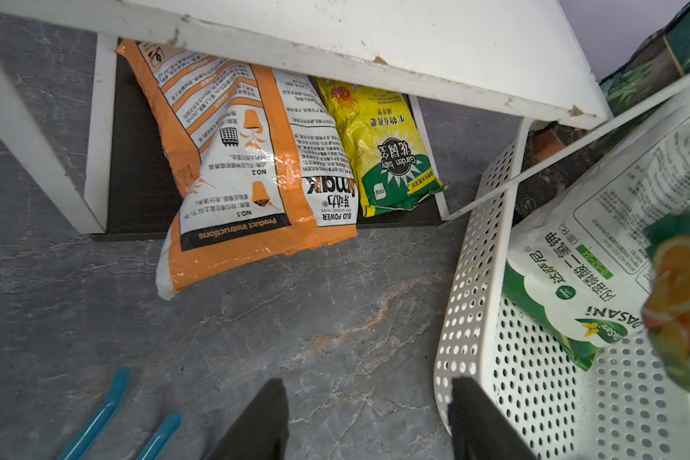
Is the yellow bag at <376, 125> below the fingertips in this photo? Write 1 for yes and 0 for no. 0.
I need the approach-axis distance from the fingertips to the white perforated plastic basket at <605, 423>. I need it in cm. 13.3 cm or so.
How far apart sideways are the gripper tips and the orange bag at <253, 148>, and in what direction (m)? 0.067 m left, approximately.
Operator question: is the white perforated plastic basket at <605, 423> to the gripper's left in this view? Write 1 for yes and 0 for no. 0
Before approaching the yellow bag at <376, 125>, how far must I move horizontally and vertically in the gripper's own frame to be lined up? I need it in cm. Move 1.0 cm right and 2.5 cm up.
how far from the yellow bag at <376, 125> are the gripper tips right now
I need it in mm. My estimate: 233 mm.
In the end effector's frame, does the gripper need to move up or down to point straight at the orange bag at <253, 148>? You'd move up.
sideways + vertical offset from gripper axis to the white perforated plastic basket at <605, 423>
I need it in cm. It's 24.1 cm right and 23.1 cm down.
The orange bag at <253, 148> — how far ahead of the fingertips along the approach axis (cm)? The orange bag at <253, 148>: 12.6 cm.
